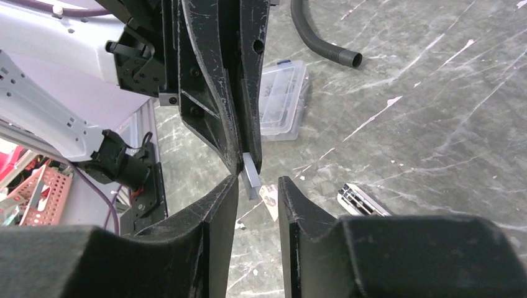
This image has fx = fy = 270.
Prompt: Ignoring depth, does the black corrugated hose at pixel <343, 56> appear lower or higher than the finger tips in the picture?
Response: Higher

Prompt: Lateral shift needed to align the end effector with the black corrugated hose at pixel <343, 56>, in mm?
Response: Right by 124 millimetres

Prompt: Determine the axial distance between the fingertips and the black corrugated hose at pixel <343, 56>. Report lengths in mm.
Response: About 307 millimetres

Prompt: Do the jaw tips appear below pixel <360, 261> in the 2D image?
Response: No

